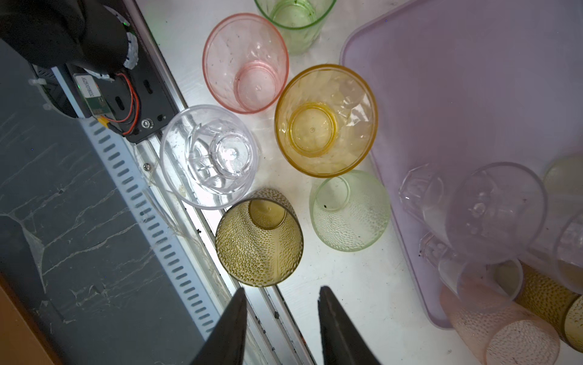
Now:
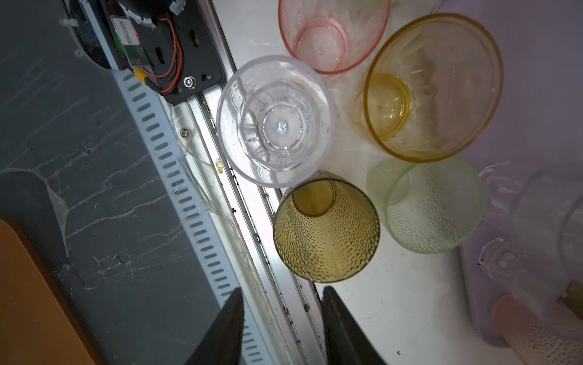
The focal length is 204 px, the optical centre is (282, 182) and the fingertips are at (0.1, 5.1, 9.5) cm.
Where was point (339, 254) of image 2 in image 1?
[282, 260]
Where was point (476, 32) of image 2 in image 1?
[351, 75]
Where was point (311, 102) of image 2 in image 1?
[247, 133]
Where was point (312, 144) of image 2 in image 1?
[256, 166]
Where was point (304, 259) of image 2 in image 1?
[252, 268]
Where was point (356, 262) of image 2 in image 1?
[290, 265]
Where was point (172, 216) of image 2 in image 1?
[142, 242]
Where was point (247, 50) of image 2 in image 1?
[196, 92]
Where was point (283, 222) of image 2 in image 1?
[229, 238]
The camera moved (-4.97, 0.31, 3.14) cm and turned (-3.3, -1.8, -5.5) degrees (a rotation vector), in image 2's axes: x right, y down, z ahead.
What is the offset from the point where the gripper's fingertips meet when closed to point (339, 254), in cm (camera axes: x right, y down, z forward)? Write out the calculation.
Match in image 1: (282, 260)
Lens distortion: small
With the camera's turn undone = (282, 260) rotated by (3.3, 1.8, 5.5) degrees = (282, 247)
Disparity in x = 282 - 339 = -57 px
Pixels from centre = 282 - 282 = 0 px
Depth = (focal length * move right - pixels from centre * move ahead) / disparity = (204 * (-4.97) - 0 * 3.14) / (-57) = (-1013.88 - 0) / (-57) = -1013.88 / (-57) = 17.8 cm
Right of the camera: about 5.0 cm
Down from the camera: about 5.8 cm
Offset = (right, down, depth) - fingertips = (5.0, 5.8, 17.8) - (0.1, 5.1, 9.5) = (4.9, 0.7, 8.3) cm
Would the fingertips close on that exact spot? no
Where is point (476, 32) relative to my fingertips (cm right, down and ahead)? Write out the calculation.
Match in image 1: (351, 75)
Lens distortion: small
With the camera's turn undone = (351, 75) rotated by (3.3, 1.8, 5.5) degrees = (372, 66)
Disparity in x = 372 - 476 = -104 px
Pixels from centre = 372 - 282 = 90 px
Depth = (focal length * move right - pixels from centre * move ahead) / disparity = (204 * (-4.97) - 90 * 3.14) / (-104) = (-1013.88 - 282.6) / (-104) = -1296.48 / (-104) = 12.5 cm
Right of the camera: about 12.0 cm
Down from the camera: about -8.6 cm
Offset = (right, down, depth) - fingertips = (12.0, -8.6, 12.5) - (0.1, 5.1, 9.5) = (11.9, -13.7, 3.0) cm
Would the fingertips close on that exact spot? no
